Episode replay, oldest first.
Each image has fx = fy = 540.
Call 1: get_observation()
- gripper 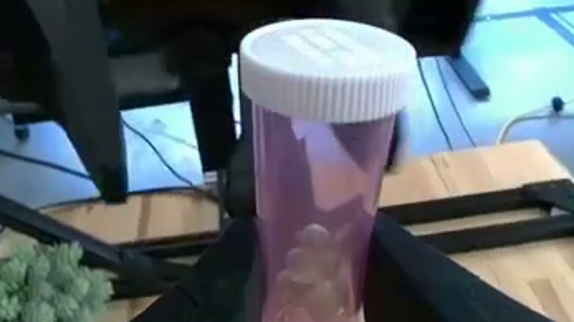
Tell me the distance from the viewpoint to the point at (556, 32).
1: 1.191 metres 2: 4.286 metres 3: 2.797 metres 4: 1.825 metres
3
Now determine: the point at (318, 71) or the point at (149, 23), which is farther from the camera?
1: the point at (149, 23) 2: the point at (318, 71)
1
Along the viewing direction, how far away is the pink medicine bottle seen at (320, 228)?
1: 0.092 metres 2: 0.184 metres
1
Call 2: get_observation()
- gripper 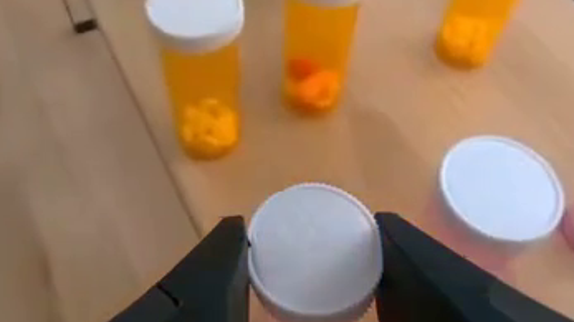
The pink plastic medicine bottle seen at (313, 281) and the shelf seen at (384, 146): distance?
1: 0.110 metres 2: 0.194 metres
1
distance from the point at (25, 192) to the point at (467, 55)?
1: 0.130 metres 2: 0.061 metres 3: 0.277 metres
3
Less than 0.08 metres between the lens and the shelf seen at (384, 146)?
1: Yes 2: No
2
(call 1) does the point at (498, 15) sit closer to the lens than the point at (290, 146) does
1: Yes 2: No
2
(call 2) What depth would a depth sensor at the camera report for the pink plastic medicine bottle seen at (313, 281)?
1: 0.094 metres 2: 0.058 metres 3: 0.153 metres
1
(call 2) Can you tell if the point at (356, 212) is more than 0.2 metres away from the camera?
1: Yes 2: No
2
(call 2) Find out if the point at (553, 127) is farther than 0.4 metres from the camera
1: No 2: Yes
1
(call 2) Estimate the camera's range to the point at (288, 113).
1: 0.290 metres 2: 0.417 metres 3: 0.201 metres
3
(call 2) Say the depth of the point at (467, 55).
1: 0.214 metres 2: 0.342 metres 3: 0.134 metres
1
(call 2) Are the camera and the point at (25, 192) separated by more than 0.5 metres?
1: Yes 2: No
2
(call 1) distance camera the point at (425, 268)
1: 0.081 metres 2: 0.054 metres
1
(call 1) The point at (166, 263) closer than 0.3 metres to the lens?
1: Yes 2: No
2
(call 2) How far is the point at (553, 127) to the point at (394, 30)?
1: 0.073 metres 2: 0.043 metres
1
